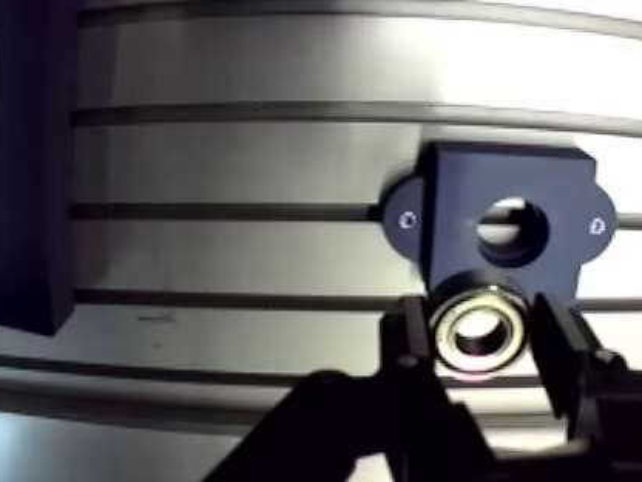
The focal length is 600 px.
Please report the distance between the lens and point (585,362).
12.9 cm.

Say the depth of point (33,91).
26.9 cm.

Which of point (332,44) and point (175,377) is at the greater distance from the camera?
Point (175,377).

